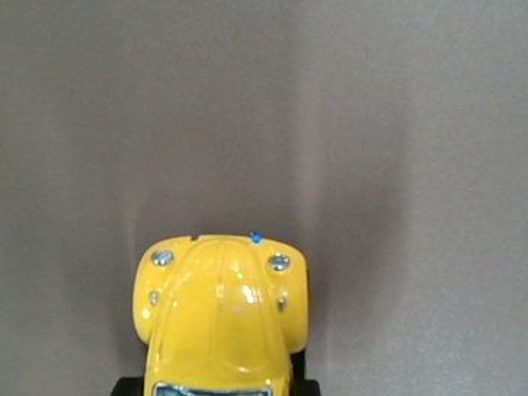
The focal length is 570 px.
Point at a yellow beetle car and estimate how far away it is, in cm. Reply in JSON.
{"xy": [220, 302], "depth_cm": 14.1}
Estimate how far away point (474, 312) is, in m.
0.159
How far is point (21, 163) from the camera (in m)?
0.164
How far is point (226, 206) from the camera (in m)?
0.161
